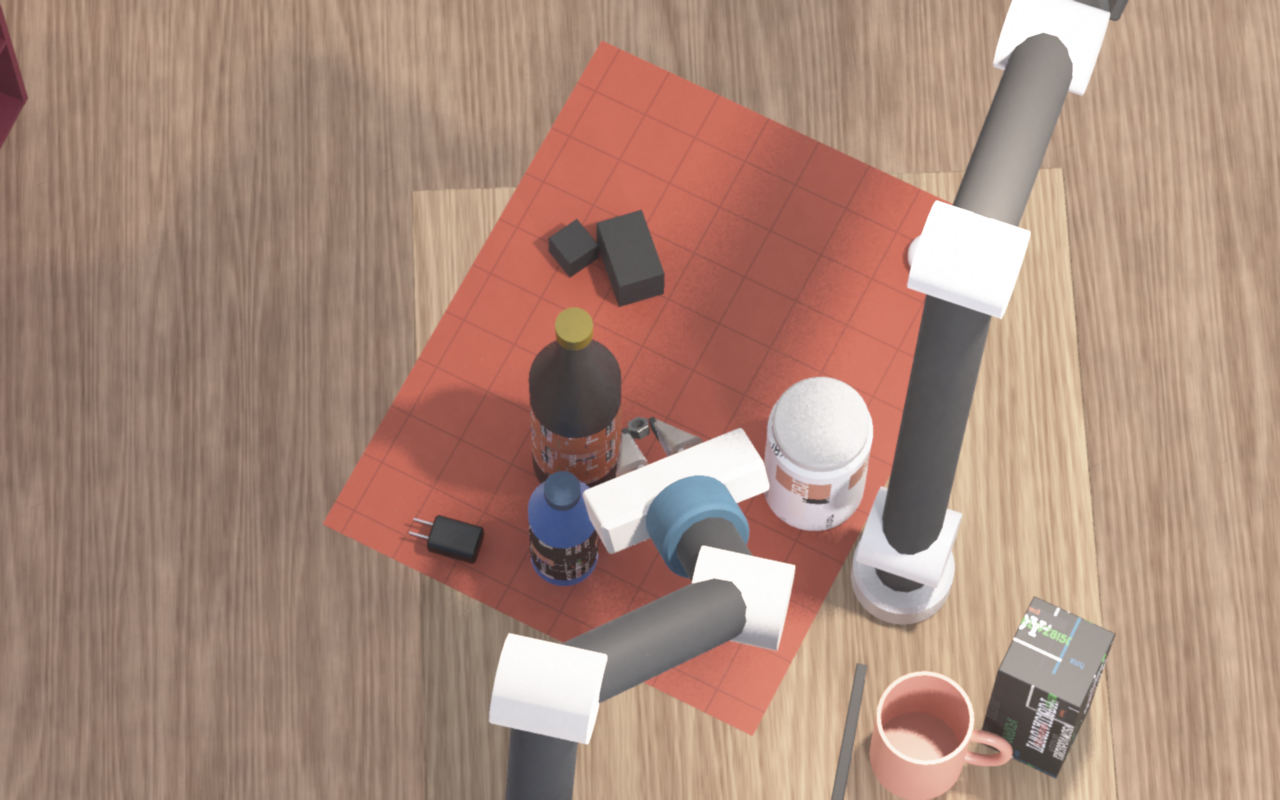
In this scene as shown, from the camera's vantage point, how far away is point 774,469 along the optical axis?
11.610 ft

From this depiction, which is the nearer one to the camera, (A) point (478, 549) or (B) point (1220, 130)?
(A) point (478, 549)

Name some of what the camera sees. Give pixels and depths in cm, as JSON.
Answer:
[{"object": "jar", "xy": [817, 453], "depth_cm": 348.9}, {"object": "mug", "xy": [927, 737], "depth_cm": 355.3}]

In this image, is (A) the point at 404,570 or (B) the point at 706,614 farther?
(A) the point at 404,570

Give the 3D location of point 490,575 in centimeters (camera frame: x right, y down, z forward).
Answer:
(-12.7, 14.9, 360.7)

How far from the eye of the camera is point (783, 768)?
139.63 inches

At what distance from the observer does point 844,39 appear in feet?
15.600

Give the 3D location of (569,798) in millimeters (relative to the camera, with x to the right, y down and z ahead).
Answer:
(-52, 293, 3130)

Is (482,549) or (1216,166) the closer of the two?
(482,549)

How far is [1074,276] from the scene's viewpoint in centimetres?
465.0

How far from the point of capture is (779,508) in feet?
11.819

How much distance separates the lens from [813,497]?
3.543m

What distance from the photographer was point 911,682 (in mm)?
3482

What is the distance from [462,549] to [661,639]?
21.02 inches

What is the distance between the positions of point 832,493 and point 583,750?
299 millimetres

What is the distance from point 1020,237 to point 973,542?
0.640 m

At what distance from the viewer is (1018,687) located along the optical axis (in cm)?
338.7

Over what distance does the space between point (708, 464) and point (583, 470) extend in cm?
29.9
